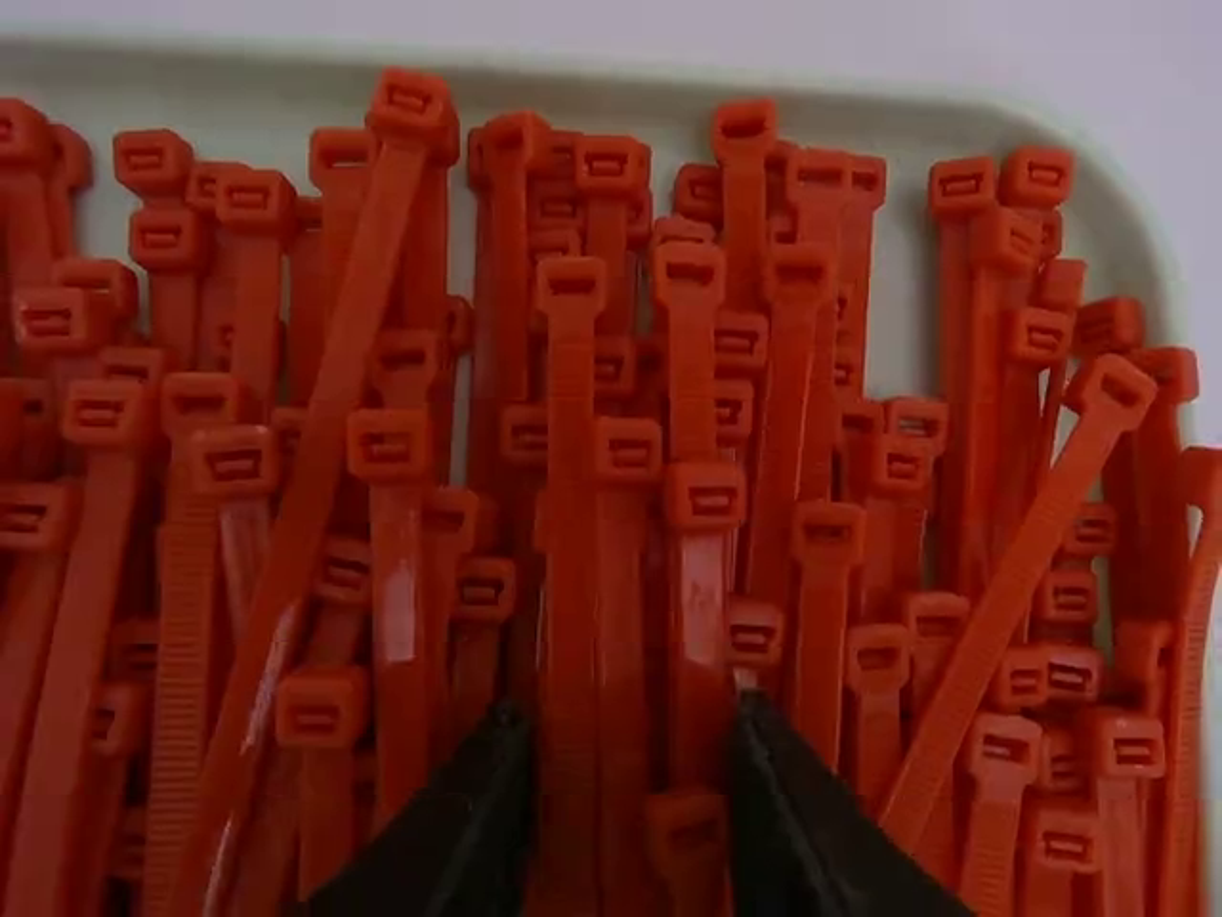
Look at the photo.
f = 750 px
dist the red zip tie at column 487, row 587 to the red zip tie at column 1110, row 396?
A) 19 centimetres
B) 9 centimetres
B
